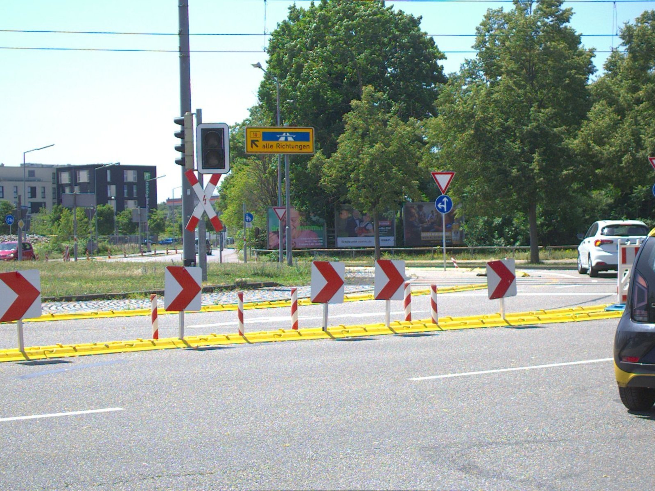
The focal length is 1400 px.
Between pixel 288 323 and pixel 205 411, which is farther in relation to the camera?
pixel 288 323

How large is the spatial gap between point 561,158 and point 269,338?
45598 millimetres

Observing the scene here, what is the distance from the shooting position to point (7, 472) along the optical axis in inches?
332

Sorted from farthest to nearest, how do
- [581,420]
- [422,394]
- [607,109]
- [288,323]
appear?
[607,109], [288,323], [422,394], [581,420]

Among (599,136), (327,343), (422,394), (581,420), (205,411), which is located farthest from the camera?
(599,136)

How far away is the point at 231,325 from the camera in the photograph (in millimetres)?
19120

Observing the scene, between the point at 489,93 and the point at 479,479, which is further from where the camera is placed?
the point at 489,93

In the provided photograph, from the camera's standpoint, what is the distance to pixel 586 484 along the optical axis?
8.05 metres

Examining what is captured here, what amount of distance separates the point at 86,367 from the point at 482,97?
162ft

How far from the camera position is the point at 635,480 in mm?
8127

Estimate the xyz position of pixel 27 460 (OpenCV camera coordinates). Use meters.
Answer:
(-1.88, 1.34, 8.82)

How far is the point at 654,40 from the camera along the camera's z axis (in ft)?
188

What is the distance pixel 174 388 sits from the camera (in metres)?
12.3

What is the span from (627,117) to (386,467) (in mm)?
50921

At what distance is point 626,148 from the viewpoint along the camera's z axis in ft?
185

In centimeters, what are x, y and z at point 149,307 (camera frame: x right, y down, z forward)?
(-273, 95, 2158)

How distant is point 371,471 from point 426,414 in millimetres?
2438

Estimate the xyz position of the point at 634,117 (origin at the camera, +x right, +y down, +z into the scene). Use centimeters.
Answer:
(1264, -524, 5754)

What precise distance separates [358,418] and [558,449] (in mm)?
1840

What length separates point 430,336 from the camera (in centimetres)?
1816

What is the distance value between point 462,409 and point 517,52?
5441 cm

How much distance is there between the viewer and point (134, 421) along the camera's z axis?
10.3 meters
